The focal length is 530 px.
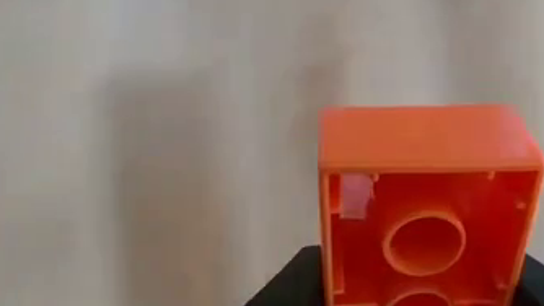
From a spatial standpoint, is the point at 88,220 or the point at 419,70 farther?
the point at 419,70

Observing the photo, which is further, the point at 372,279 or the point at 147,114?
the point at 147,114

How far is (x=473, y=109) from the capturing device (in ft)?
0.284

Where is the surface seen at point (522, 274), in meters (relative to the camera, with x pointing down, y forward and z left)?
(0.020, 0.082, -0.041)

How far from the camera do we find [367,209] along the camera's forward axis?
81 mm

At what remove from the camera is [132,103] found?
200mm

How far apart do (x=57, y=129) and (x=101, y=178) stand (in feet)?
0.072

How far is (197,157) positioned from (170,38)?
4.5 cm

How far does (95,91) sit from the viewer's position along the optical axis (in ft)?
0.651

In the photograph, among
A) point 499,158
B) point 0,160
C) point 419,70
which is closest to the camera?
point 499,158

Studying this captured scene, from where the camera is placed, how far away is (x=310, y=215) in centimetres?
20.8

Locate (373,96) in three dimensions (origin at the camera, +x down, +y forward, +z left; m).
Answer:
(-0.023, 0.216, -0.043)

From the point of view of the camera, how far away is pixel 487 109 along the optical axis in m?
0.086

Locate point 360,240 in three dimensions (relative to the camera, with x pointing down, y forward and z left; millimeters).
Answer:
(14, 83, -14)

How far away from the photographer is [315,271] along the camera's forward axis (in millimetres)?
93

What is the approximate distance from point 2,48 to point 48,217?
0.194 feet

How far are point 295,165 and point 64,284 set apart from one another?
0.092 meters

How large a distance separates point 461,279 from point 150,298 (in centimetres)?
13.9

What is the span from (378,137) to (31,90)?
152 mm

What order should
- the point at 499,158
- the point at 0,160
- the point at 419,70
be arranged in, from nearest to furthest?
the point at 499,158, the point at 0,160, the point at 419,70

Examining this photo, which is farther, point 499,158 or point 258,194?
point 258,194

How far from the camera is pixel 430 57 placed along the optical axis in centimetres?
22.1

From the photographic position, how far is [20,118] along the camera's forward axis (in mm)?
194
